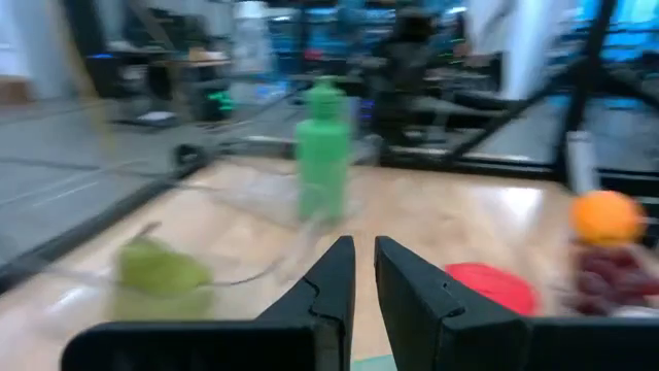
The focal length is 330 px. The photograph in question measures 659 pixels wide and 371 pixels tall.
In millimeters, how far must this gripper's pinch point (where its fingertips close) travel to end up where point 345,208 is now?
406

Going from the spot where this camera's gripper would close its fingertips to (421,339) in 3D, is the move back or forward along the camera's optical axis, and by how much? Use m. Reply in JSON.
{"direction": "back", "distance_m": 0.043}

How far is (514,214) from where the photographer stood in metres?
0.534

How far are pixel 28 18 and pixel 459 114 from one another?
5.349m

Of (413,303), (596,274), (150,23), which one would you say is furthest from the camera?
(150,23)

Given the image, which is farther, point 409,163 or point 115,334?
point 409,163

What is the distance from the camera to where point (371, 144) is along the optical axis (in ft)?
2.388

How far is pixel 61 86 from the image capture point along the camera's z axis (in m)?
4.367

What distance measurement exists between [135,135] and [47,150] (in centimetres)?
80.0

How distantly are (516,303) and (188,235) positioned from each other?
384 mm

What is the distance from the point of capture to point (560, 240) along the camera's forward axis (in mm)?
463

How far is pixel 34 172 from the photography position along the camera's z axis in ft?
8.925

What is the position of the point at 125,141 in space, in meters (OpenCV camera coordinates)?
(-2.212, -0.504, 3.536)

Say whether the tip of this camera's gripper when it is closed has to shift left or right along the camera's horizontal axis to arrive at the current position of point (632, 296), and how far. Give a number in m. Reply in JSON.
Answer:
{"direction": "right", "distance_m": 0.258}

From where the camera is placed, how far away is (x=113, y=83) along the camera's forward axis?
4088 millimetres

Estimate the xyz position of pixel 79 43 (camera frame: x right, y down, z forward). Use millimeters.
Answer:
(-3016, -1733, 3943)

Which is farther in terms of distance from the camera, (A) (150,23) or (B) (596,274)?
(A) (150,23)

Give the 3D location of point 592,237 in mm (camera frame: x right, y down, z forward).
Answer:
(342, 64, 433)

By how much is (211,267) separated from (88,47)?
192.98 inches

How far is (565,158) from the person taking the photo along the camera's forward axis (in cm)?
65.5

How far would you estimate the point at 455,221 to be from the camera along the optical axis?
0.509 m

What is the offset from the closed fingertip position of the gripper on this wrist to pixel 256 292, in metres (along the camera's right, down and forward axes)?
(-0.088, 0.088, 0.236)

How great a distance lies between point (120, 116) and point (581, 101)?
188.42 inches

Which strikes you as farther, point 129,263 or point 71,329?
point 71,329

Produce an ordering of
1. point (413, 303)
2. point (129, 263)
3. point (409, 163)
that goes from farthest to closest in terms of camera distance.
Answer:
point (409, 163), point (129, 263), point (413, 303)

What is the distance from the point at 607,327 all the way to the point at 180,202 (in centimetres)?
56.6

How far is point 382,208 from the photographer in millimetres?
538
